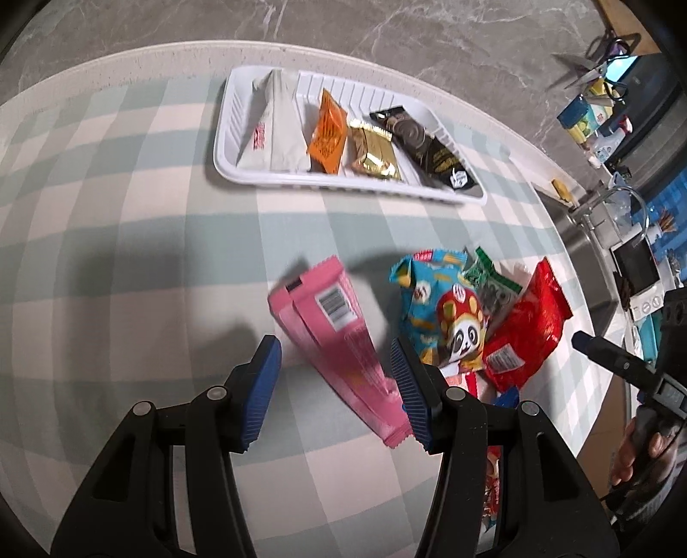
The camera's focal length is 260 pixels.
The photo places pixel (178,131) at a depth of 21 centimetres.
As the crow flies, pixel (329,281) to pixel (178,131) is 23 centimetres.
From the viewpoint of this photo, pixel (436,273) is 19 centimetres away.
Seen from the camera, pixel (493,247) lies at a depth of 32 centimetres.
The distance between the lens and pixel (116,362) is 13 centimetres.
